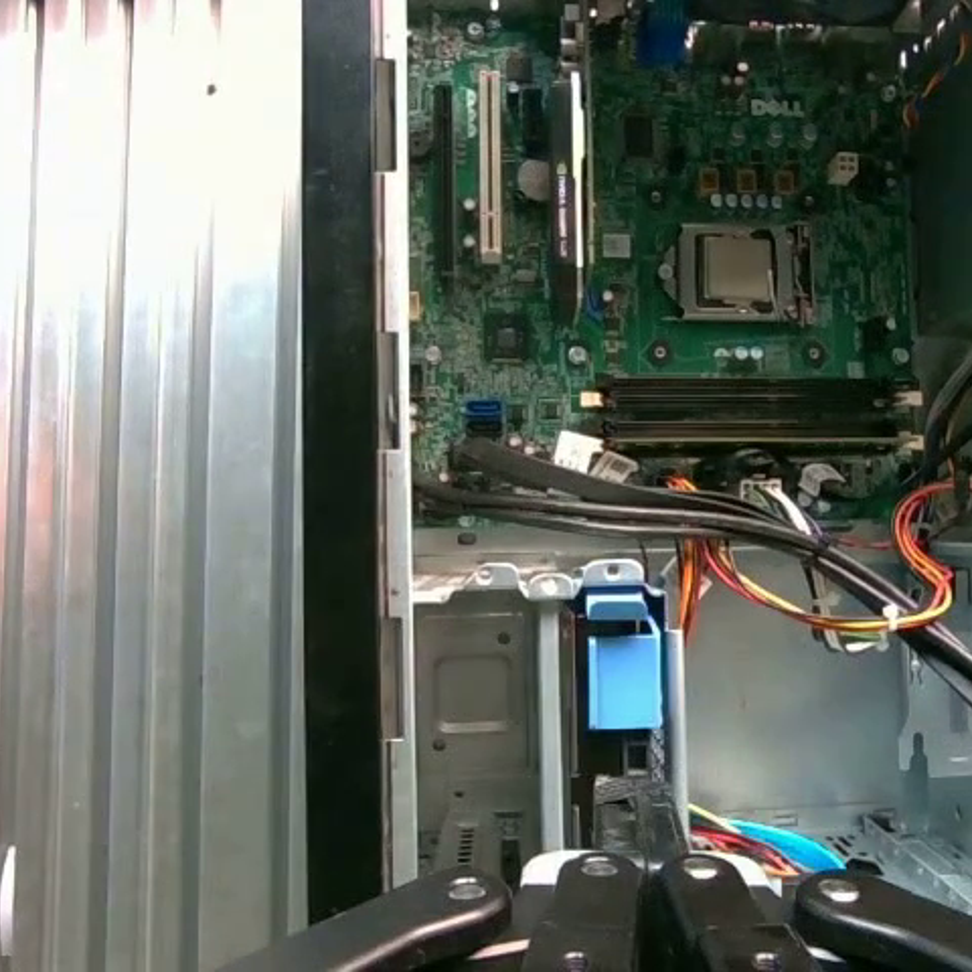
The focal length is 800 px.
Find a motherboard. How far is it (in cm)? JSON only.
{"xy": [661, 252], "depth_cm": 37.7}
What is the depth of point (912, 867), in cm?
33.2
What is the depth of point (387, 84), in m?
0.22
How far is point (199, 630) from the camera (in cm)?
36.6
